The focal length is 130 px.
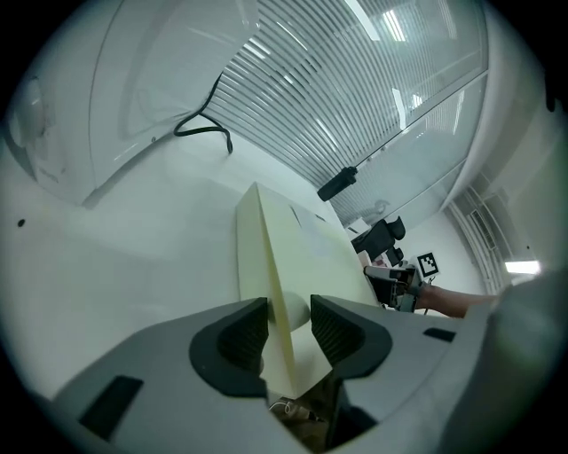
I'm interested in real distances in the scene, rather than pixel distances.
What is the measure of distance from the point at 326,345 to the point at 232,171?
1.023 ft

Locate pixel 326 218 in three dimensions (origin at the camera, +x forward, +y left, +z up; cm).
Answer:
(53.6, -16.7, 4.2)

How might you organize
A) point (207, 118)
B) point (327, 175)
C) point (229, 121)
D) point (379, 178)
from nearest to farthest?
1. point (207, 118)
2. point (229, 121)
3. point (327, 175)
4. point (379, 178)

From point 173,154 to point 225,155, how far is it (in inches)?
4.98

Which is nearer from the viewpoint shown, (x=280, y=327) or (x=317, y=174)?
(x=280, y=327)

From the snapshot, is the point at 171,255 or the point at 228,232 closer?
the point at 171,255

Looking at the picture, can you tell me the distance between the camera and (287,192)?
40.2 cm

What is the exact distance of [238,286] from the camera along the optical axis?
0.498 ft

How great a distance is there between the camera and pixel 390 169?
71.4 centimetres

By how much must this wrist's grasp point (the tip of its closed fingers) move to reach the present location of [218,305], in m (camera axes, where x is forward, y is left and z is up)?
(0.014, 0.080, -0.029)

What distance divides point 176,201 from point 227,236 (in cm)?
8.4

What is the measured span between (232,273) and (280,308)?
0.281 ft

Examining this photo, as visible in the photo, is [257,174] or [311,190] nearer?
[257,174]

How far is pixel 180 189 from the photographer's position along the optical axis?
156 millimetres

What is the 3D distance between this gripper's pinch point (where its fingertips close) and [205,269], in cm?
10.1

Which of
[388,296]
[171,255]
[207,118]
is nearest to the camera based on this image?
[171,255]

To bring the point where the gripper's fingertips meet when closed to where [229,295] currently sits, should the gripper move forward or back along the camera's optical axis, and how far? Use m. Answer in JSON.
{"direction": "forward", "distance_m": 0.028}

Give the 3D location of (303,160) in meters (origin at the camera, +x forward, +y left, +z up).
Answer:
(0.562, -0.083, 0.310)

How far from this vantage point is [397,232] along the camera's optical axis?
126.4 centimetres

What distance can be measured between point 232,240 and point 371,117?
72.0 cm

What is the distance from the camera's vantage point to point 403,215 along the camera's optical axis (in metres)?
1.530

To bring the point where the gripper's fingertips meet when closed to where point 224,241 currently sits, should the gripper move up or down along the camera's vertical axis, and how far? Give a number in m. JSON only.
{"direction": "up", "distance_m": 0.036}

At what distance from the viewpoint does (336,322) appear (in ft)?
0.218

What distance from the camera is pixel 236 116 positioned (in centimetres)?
34.0

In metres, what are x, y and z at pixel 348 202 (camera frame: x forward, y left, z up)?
(0.930, -0.465, 0.194)

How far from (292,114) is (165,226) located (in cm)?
50.3

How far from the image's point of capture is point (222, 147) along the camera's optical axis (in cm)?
28.0
